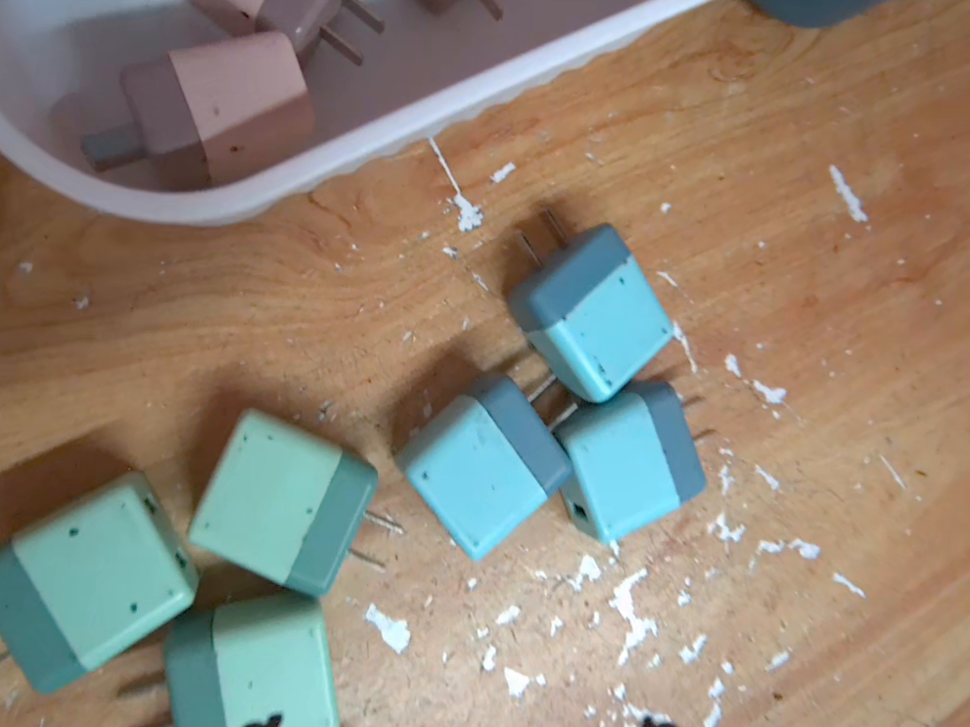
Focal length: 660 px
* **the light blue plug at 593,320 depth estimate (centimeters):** 22.4
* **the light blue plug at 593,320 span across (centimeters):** 4.4
